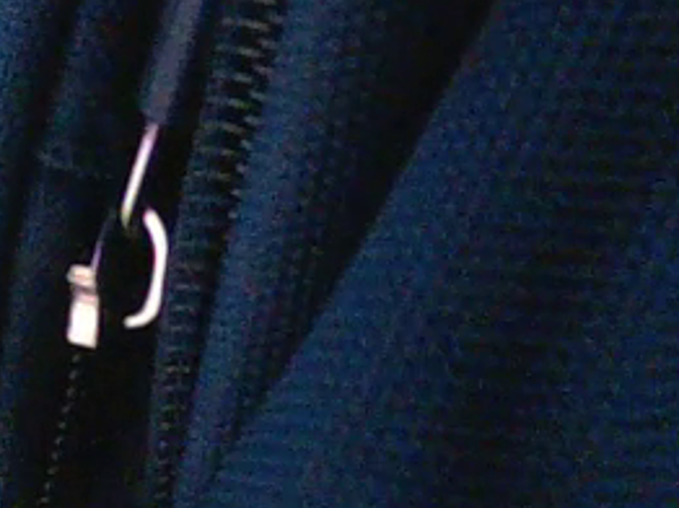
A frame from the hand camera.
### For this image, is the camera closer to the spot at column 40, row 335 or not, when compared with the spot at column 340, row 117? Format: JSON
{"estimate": false}

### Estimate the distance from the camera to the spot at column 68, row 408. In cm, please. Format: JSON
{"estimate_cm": 8}

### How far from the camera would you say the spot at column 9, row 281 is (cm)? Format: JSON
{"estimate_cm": 8}

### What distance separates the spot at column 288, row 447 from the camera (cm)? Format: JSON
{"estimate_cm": 7}

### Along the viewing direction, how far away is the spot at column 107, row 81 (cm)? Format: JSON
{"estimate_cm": 7}

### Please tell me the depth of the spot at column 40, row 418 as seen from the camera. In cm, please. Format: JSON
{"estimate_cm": 8}

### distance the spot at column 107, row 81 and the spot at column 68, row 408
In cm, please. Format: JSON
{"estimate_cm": 3}

